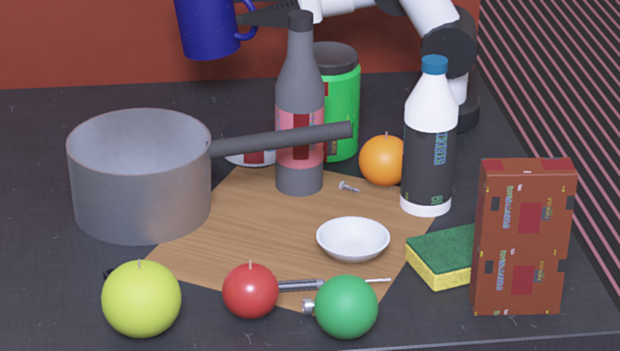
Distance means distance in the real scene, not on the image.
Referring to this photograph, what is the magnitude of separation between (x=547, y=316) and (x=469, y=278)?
9.9cm

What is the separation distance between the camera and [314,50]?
159.4 centimetres

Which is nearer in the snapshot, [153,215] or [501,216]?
[501,216]

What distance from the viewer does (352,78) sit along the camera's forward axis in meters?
1.573

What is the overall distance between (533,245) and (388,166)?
0.290 meters

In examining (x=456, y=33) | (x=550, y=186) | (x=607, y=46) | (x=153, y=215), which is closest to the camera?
(x=550, y=186)

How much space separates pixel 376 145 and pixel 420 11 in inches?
8.11

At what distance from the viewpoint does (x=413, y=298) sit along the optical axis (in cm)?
136.4

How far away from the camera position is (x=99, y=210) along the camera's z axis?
4.706 feet

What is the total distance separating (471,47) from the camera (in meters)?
1.637

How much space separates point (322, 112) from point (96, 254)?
0.320 m

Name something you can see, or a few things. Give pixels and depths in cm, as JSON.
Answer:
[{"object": "pot", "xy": [156, 150], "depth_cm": 157.0}]

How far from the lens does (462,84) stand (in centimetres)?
168.9

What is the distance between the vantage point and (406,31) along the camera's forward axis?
1895 mm

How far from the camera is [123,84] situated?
182.4 cm

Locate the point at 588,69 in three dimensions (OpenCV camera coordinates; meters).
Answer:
(0.876, -0.333, 3.930)

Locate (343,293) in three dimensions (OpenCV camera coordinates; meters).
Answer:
(0.034, 0.119, 1.263)

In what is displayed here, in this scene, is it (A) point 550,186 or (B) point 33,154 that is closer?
(A) point 550,186
